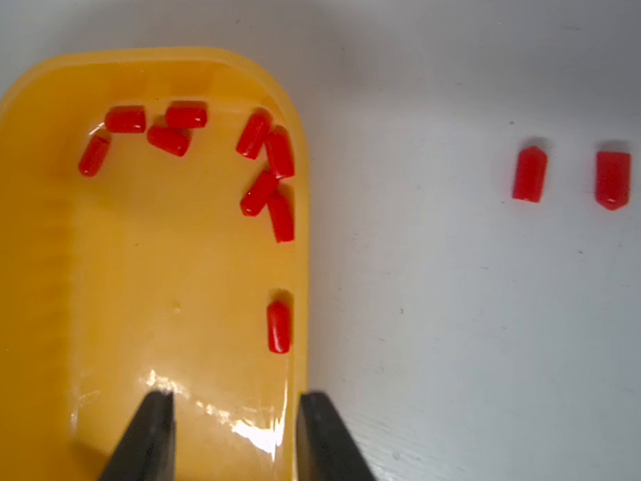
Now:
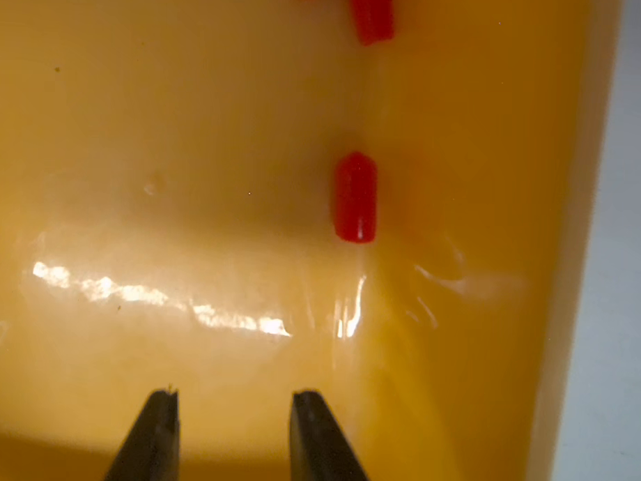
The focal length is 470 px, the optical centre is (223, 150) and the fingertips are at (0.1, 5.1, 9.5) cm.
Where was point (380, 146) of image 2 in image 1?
[289, 297]
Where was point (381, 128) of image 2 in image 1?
[289, 287]
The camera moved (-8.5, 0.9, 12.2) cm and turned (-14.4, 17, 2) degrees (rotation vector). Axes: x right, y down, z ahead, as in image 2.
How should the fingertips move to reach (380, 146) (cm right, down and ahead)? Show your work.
Same point in image 1: (289, 297)
Lens distortion: small
Corrected for the turn = (289, 297) rotated by (14.4, -17, -2) degrees = (151, 174)
Disparity in x = 151 − 380 = -229 px
Pixels from centre = 151 − 223 = -72 px
Depth = (focal length × move right − pixels from centre × move ahead) / disparity = (470 × (-8.5) − (-72) × 12.2) / (-229) = (-3995 − (-878.4)) / (-229) = -3116.6 / (-229) = 13.6 cm
Right of the camera = (x − centre x) × depth / focal length = (380 − 223) × 13.6 / 470 = 4.5 cm
Down from the camera = (y − centre y) × depth / focal length = (146 − 150) × 13.6 / 470 = -0.1 cm
Offset = (right, down, depth) − fingertips = (4.5, -0.1, 13.6) − (0.1, 5.1, 9.5) = (4.4, -5.2, 4.1) cm
Between the fingers? no
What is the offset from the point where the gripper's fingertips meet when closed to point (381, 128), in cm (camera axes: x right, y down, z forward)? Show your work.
Same point in image 1: (289, 287)
Lens distortion: small
Corrected for the turn = (289, 287) rotated by (14.4, -17, -2) degrees = (151, 165)
Disparity in x = 151 − 381 = -230 px
Pixels from centre = 151 − 223 = -72 px
Depth = (focal length × move right − pixels from centre × move ahead) / disparity = (470 × (-8.5) − (-72) × 12.2) / (-230) = (-3995 − (-878.4)) / (-230) = -3116.6 / (-230) = 13.6 cm
Right of the camera = (x − centre x) × depth / focal length = (381 − 223) × 13.6 / 470 = 4.6 cm
Down from the camera = (y − centre y) × depth / focal length = (128 − 150) × 13.6 / 470 = -0.6 cm
Offset = (right, down, depth) − fingertips = (4.6, -0.6, 13.6) − (0.1, 5.1, 9.5) = (4.5, -5.7, 4.1) cm
Between the fingers? no
